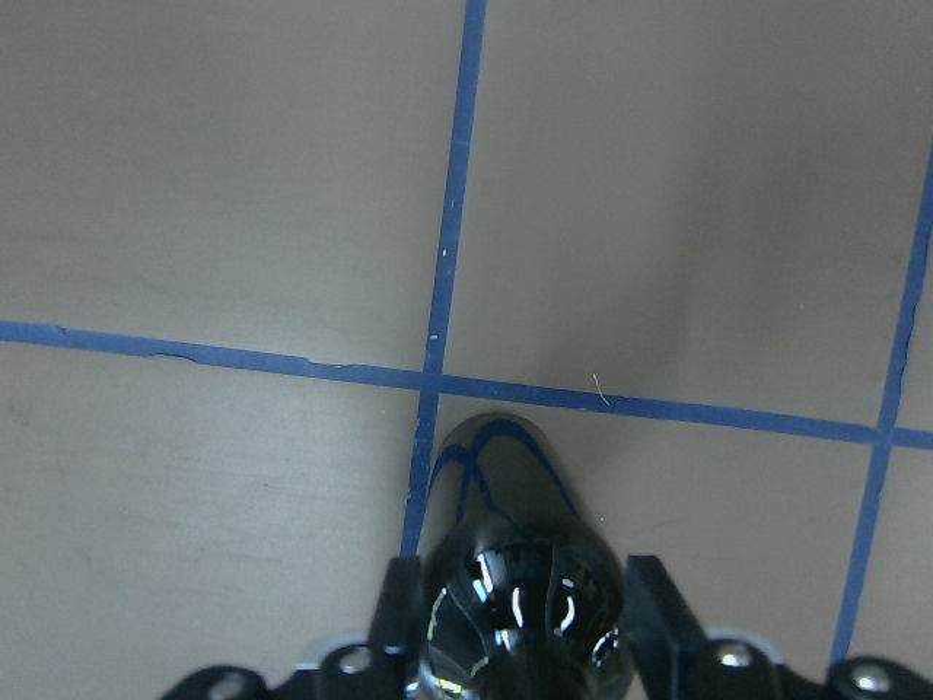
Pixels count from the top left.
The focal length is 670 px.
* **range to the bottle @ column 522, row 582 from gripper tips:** 2.7 centimeters
